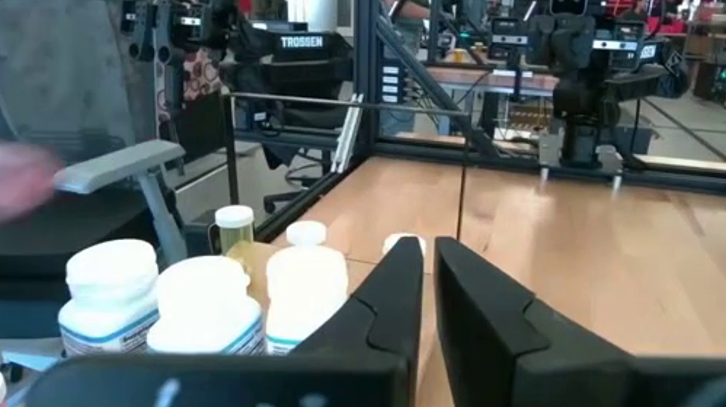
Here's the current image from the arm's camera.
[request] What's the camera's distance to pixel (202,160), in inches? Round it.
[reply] 96 inches.
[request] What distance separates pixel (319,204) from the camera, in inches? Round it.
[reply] 25 inches.
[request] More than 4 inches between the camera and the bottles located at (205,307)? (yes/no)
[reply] Yes.
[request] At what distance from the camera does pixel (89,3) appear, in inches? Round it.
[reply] 42 inches.
